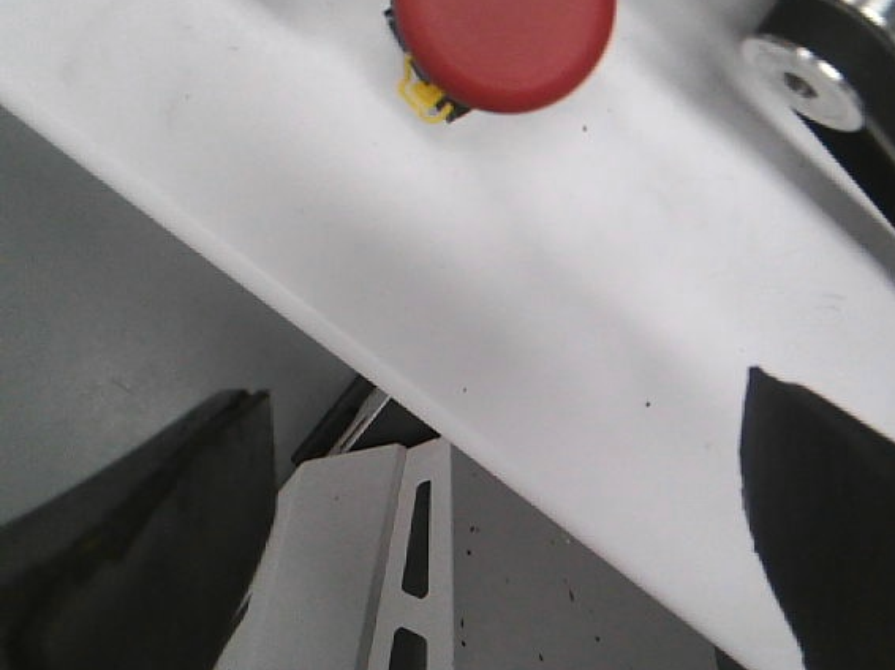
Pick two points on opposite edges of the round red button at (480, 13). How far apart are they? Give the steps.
Actual span ~ 3.8 cm
Edges: (394, 13), (614, 13)
Apparent span = 614 - 394 = 220 px
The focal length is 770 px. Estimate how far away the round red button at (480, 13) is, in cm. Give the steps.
Depth = focal length * actual span / apparent span = 770 * 3.8 / 220 = 13.3 cm
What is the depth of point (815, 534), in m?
0.091
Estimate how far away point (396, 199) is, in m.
0.208
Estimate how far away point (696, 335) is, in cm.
22.4
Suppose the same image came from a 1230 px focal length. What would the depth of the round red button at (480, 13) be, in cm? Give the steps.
Depth = focal length * actual span / apparent span = 1230 * 3.8 / 220 = 21.2 cm
